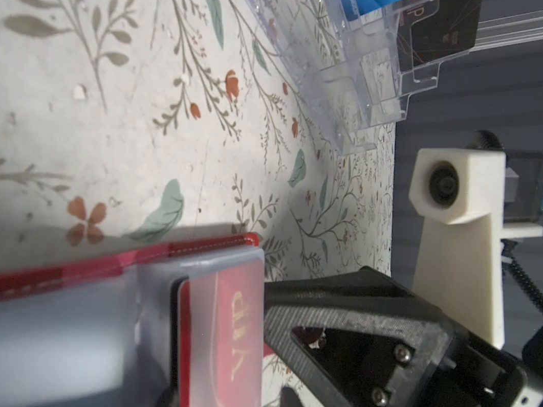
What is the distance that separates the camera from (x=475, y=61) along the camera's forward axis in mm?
773

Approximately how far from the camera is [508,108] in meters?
0.74

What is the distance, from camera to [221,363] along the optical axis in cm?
10.6

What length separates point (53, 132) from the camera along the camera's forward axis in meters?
0.07

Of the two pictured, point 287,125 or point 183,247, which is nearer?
point 183,247

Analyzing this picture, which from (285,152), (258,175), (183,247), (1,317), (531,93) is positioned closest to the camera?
(1,317)

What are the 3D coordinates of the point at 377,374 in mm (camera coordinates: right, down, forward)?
(45, 70, 156)

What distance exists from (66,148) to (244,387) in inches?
3.63

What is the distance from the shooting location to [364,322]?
0.483 feet

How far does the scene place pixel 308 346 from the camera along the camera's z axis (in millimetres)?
160

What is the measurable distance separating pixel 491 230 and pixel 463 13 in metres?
0.17

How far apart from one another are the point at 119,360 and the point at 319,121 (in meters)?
0.21

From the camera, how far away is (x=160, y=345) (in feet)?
0.29

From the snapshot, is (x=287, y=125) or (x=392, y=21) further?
(x=392, y=21)

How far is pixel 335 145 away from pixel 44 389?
271mm

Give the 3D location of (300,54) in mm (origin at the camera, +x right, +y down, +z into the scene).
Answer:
(16, -84, 215)

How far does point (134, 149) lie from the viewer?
96 mm
